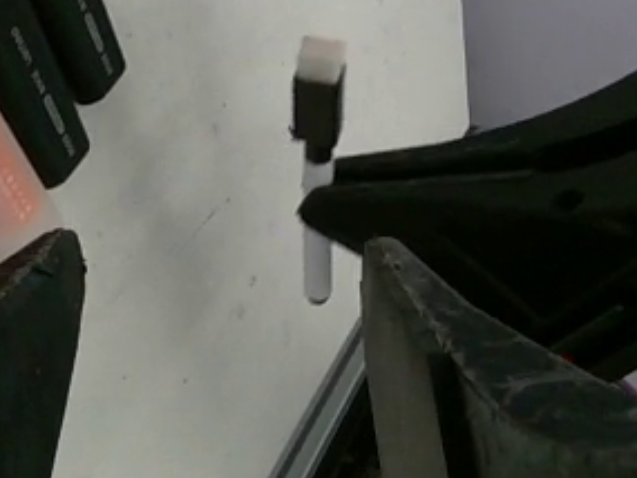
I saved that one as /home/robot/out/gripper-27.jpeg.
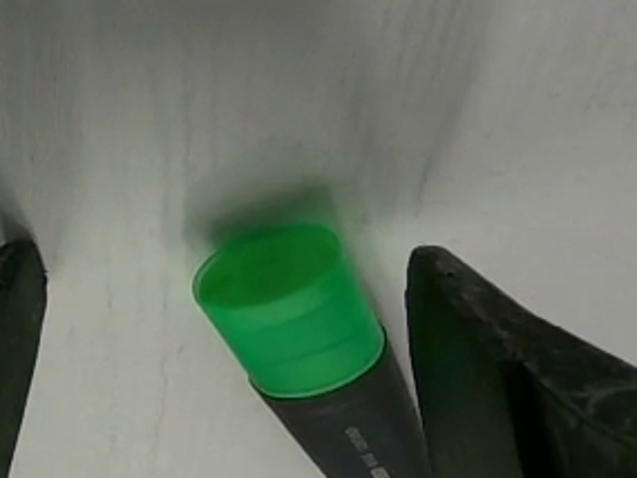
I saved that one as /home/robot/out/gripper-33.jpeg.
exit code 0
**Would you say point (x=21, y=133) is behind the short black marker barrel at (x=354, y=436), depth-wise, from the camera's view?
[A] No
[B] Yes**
A

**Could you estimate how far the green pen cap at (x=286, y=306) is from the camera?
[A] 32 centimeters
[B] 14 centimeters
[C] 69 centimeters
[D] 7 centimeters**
B

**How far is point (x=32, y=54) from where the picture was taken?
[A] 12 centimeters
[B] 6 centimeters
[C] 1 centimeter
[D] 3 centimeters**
A

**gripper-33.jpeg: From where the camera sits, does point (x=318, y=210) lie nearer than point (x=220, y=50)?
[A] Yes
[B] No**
B

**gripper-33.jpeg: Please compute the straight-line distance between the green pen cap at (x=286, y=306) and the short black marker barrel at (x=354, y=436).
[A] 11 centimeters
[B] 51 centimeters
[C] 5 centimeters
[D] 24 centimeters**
C

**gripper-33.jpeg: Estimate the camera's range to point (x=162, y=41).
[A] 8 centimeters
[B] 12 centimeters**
B

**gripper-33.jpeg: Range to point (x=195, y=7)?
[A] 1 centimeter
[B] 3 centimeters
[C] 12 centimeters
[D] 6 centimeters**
C

